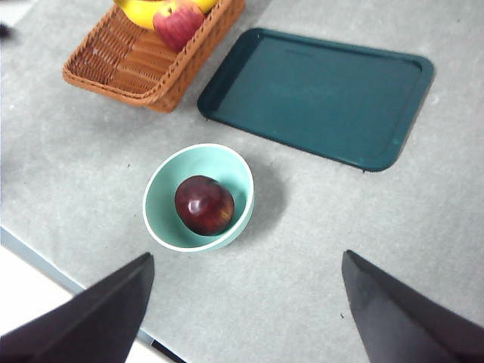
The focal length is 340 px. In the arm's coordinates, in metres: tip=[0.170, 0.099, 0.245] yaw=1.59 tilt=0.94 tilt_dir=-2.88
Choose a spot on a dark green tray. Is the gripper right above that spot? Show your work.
Dark green tray: pixel (318, 94)
Spot straight below the gripper: (323, 334)
Gap right in the picture ≈ 0.023 m
Gap up in the picture ≈ 0.274 m
Picture right, in the arm's axes = (cos(yaw), sin(yaw)) = (cos(1.59), sin(1.59)) = (-0.019, 1.000)
Picture up, in the arm's axes = (-sin(yaw), cos(yaw)) = (-1.000, -0.019)
Move = gap right × picture right + gap up × picture up = 0.023 × (-0.019, 1.000) + 0.274 × (-1.000, -0.019) = (-0.274, 0.018) m
Target = tip + move = (0.170, 0.099) + (-0.274, 0.018) = (-0.104, 0.117) m
Length of the move = √((-0.274)² + 0.018²) = 0.275 m
Lined up (within 0.02 m)? 0.275 ≥ 0.02, so no
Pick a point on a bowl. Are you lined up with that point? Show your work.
Bowl: pixel (162, 182)
Spot straight below the gripper: (323, 334)
Gap right in the picture ≈ -0.159 m
Gap up in the picture ≈ 0.157 m
Picture right, in the arm's axes = (cos(yaw), sin(yaw)) = (cos(1.59), sin(1.59)) = (-0.019, 1.000)
Picture up, in the arm's axes = (-sin(yaw), cos(yaw)) = (-1.000, -0.019)
Move = gap right × picture right + gap up × picture up = -0.159 × (-0.019, 1.000) + 0.157 × (-1.000, -0.019) = (-0.154, -0.162) m
Target = tip + move = (0.170, 0.099) + (-0.154, -0.162) = (0.016, -0.063) m
Length of the move = √((-0.154)² + (-0.162)²) = 0.224 m
Lined up (within 0.02 m)? 0.224 ≥ 0.02, so no
